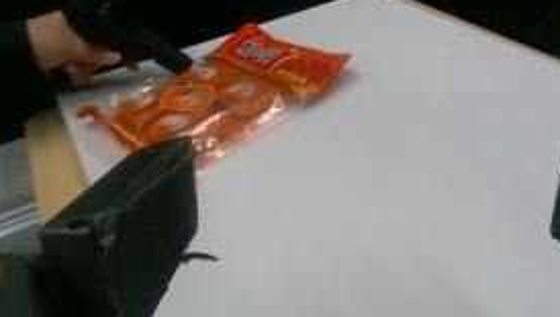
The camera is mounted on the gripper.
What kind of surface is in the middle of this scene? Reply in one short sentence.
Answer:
It is a plain, flat white surface.
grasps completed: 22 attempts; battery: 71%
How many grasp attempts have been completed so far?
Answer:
22 attempts
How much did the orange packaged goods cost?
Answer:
Can't tell from the photo.
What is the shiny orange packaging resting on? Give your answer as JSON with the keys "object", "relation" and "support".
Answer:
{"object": "orange packaging", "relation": "on", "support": "white surface"}
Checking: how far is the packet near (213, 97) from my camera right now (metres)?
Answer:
0.477
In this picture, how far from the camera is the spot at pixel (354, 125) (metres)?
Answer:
0.439
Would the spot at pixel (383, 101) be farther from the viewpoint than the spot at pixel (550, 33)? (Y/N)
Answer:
N
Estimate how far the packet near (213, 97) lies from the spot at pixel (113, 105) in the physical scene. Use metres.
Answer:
0.114
